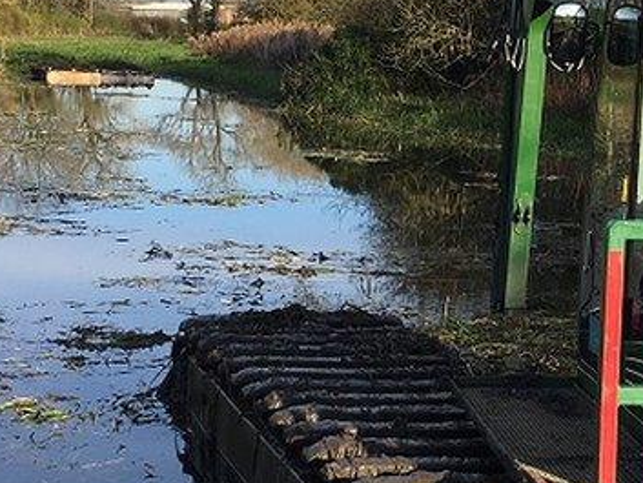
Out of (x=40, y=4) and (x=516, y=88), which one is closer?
(x=516, y=88)

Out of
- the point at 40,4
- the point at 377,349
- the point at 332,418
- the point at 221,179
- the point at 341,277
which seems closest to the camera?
the point at 332,418

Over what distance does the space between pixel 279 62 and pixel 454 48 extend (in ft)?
53.9

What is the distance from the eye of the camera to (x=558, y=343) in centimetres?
1107

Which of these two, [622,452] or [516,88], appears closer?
[622,452]

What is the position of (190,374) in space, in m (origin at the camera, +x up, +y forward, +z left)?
(-0.79, 9.31, 0.77)

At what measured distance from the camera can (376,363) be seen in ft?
26.7

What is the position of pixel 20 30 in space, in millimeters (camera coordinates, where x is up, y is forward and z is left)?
(9293, 70640, 13248)

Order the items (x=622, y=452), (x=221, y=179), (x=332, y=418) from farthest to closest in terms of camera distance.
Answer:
(x=221, y=179) → (x=332, y=418) → (x=622, y=452)

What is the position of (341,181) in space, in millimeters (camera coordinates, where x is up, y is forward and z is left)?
(889, 23498, -301)

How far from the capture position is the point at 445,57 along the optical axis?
101 ft

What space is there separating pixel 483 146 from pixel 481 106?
2899mm

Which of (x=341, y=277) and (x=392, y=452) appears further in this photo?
(x=341, y=277)

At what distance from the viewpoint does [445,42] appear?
99.7 feet

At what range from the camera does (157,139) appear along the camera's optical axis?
29.9 m

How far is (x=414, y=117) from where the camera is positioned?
31.1m

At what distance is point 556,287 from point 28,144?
1529cm

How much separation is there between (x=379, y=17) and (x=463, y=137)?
546cm

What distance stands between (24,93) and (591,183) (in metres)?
36.9

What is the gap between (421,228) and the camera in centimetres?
1815

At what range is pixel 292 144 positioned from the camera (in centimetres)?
2967

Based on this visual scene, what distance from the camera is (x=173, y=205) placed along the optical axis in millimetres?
20077

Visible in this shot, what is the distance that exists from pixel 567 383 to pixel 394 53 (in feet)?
84.3
